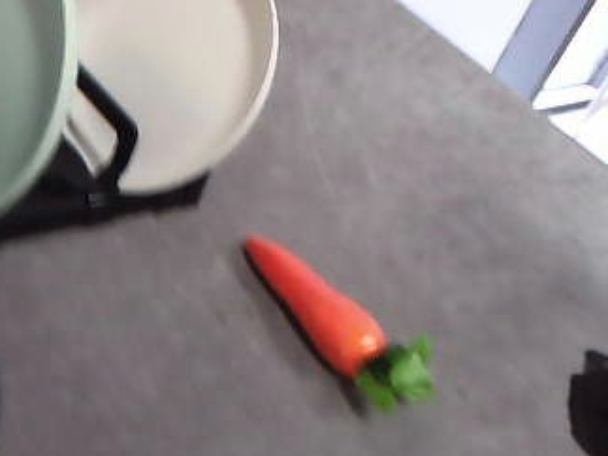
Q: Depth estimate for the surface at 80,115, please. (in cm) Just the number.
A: 64.1
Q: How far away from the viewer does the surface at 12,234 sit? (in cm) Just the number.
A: 56.5
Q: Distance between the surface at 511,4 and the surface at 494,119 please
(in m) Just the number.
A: 0.834
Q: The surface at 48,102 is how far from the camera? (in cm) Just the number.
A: 49.7
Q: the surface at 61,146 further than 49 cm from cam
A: Yes.
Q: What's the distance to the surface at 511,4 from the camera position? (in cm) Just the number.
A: 175.2
